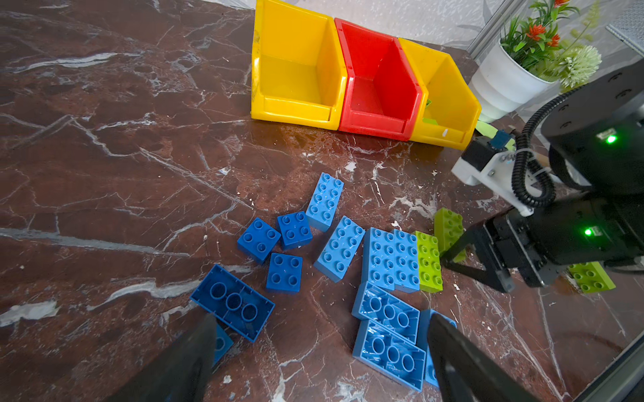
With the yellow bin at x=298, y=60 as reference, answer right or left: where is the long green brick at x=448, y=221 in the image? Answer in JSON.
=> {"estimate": "right"}
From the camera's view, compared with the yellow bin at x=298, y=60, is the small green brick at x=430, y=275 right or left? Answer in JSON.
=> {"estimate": "right"}
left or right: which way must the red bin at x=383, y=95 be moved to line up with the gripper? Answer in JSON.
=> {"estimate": "left"}
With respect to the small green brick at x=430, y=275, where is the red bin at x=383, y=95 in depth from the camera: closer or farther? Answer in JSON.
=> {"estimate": "farther"}
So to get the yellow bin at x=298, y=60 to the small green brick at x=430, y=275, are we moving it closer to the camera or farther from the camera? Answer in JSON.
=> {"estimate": "closer"}
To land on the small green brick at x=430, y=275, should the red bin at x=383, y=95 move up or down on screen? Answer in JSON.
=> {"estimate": "down"}
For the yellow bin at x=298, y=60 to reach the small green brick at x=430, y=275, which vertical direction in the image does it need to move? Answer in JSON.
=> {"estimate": "down"}
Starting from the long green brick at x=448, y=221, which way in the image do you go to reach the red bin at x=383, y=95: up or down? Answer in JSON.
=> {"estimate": "up"}
